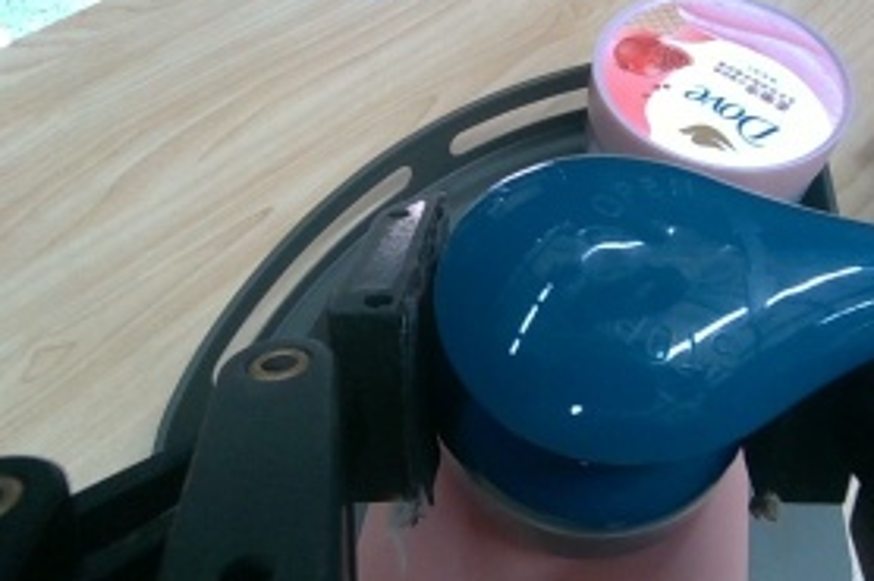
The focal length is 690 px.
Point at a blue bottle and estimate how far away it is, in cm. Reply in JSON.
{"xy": [664, 325], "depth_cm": 7.3}
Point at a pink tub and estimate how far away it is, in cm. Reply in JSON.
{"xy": [718, 89], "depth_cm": 24.9}
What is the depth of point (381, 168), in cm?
27.2
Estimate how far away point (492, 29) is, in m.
0.374
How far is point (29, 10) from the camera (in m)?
1.334
